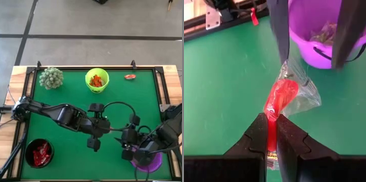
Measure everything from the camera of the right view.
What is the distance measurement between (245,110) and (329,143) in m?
0.202

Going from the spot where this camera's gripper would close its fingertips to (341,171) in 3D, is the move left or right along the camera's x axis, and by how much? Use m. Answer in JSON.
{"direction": "right", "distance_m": 0.017}

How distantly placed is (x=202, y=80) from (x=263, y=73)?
0.181 metres

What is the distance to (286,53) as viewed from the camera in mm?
112

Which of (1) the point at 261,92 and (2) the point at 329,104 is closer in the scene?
(2) the point at 329,104

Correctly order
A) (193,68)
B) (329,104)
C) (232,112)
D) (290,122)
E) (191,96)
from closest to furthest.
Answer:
(290,122) < (329,104) < (232,112) < (191,96) < (193,68)

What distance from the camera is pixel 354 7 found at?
9.9 centimetres

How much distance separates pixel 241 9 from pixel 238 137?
0.370 m

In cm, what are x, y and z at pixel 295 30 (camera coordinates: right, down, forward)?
(4.2, -12.8, 35.6)

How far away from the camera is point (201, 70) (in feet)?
1.532

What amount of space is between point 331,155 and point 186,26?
2.051 ft

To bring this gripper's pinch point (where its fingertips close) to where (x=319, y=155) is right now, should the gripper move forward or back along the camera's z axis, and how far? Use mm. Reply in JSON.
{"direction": "back", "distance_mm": 50}

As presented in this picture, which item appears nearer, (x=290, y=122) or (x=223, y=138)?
(x=290, y=122)

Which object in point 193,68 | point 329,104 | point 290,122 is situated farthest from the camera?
point 193,68

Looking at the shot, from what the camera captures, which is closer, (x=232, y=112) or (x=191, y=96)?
(x=232, y=112)

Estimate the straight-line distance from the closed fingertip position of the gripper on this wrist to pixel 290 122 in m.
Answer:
0.020

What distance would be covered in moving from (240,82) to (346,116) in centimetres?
26.3

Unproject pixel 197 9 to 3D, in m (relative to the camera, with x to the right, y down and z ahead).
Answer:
(-0.278, -0.295, 0.562)

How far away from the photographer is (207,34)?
0.510 meters

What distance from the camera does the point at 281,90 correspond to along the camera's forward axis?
10.6 centimetres

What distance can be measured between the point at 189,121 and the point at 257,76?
221mm

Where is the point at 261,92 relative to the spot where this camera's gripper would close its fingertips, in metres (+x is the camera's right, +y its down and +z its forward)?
(-0.032, -0.017, 0.302)

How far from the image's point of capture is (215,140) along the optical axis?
0.390 m

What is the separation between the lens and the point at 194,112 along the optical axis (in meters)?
0.425

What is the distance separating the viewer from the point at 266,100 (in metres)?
0.403

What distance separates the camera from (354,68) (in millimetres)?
393

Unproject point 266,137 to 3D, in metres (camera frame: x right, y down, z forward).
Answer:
(-0.004, 0.021, 0.073)
